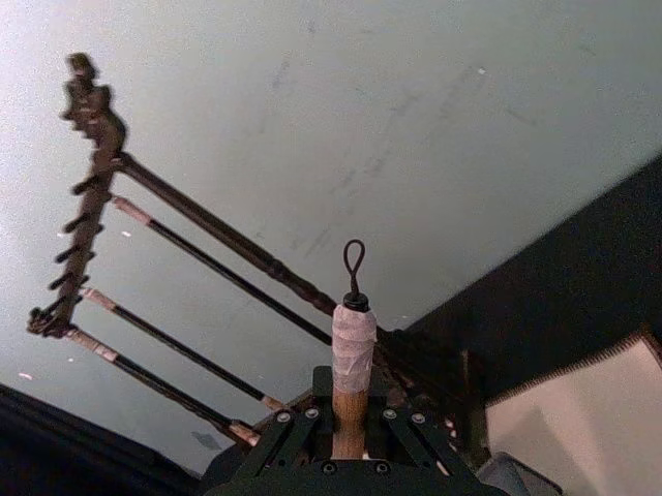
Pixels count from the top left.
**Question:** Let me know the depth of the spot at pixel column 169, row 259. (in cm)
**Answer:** about 55.4 cm

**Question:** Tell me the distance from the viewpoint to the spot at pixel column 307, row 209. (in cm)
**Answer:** about 44.9 cm

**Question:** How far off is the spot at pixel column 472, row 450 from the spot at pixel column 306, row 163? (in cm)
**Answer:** about 29.1 cm

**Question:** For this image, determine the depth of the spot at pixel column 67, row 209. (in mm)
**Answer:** about 538 mm

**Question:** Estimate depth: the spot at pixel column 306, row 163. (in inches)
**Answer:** about 16.3 in

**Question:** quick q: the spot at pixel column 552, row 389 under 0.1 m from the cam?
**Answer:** no

